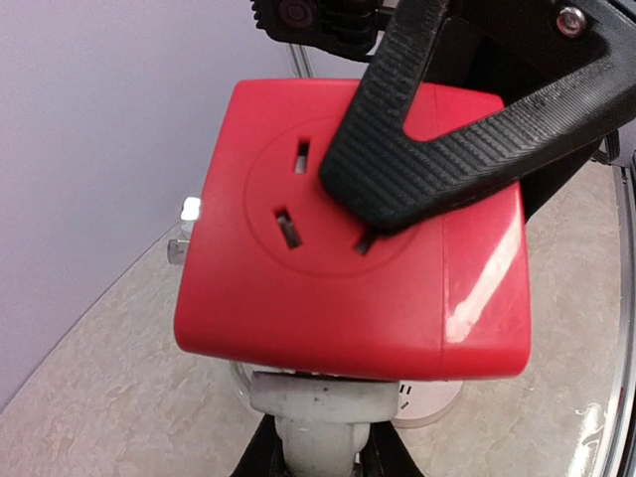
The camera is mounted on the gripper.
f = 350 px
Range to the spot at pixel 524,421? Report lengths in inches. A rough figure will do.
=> 10
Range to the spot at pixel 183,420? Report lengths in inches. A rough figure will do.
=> 13
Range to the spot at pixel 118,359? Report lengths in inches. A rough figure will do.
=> 16
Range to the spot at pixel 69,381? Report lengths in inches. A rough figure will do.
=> 16
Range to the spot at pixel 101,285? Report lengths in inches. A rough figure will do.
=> 21
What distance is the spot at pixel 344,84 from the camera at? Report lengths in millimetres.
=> 66
